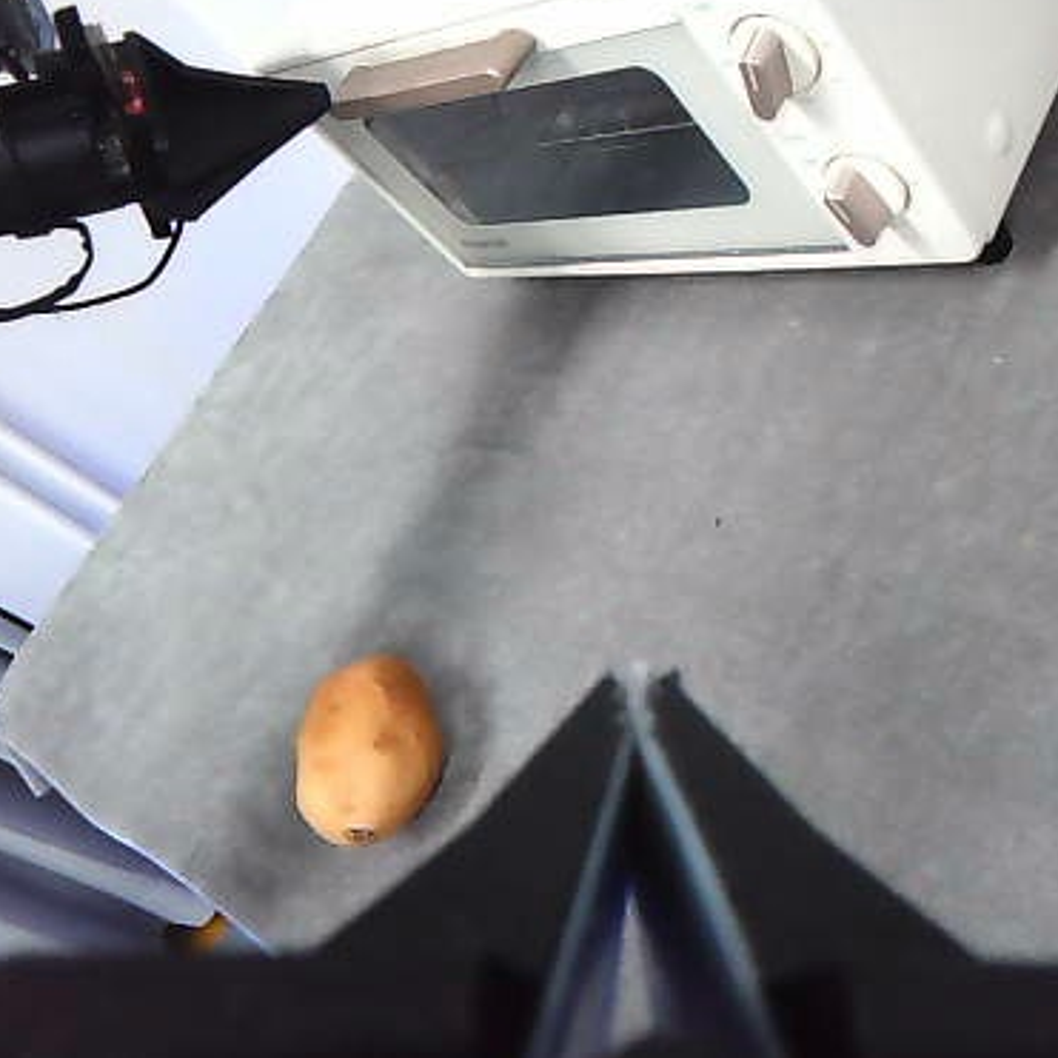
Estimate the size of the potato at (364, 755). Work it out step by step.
Actual size ~ 7.7 cm
Edge pixels: (337, 674), (390, 833)
Size in pixels = sqrt((390 - 337)**2 + (833 - 674)**2) = 168 px
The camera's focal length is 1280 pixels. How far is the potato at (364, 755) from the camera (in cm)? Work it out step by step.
Distance from the camera = focal length * actual size / size in pixels = 1280 * 7.7 / 168 = 58.7 cm
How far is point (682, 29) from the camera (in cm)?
49.1
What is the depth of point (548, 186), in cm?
63.9
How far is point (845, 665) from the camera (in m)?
0.501
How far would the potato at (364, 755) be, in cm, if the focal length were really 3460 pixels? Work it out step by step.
Distance from the camera = focal length * actual size / size in pixels = 3460 * 7.7 / 168 = 158.6 cm
